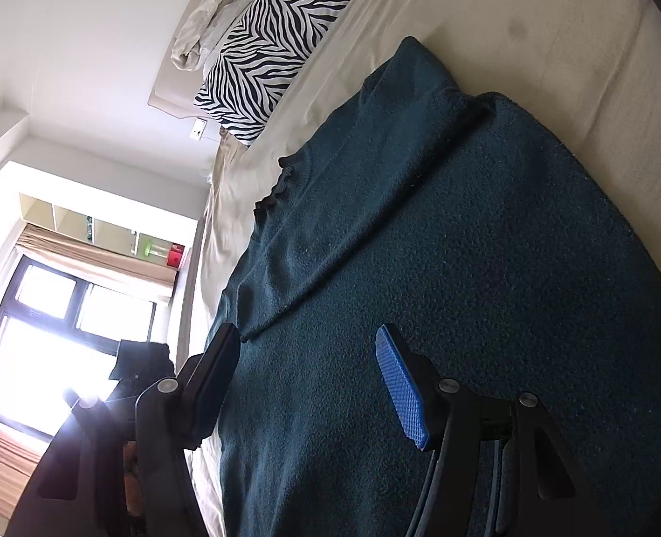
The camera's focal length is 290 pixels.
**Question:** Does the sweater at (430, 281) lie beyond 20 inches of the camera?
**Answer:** no

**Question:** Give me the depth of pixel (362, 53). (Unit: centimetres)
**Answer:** 32.9 centimetres

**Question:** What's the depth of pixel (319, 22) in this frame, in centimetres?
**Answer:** 52.4 centimetres

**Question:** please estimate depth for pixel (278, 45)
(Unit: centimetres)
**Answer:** 59.6 centimetres

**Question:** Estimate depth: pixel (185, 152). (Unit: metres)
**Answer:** 1.993 metres

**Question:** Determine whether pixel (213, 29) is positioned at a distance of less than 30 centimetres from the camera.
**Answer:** no

